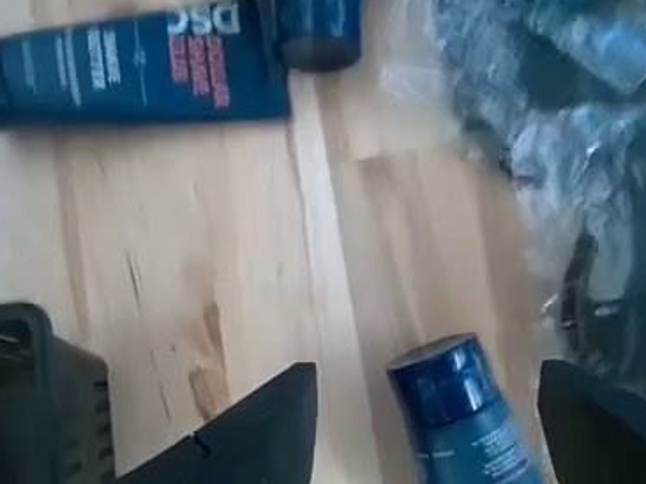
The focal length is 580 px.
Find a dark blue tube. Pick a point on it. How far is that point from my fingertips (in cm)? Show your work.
Where the fingertips would meet: at (440, 380), depth ≈ 10.9 cm
Dark blue tube: at (166, 68), depth ≈ 18.0 cm
Ahead = object depth − fingertip depth = 18.0 − 10.9 = 7.1 cm
Right of the fingertips ≈ -7.9 cm
Down from the fingertips ≈ -8.6 cm
Total distance = √(ahead² + right² + down²) = √(7.1² + (-7.9)² + (-8.6)²) = 13.7 cm
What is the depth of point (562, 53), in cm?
16.7
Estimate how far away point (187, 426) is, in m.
0.18
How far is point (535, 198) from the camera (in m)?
0.18
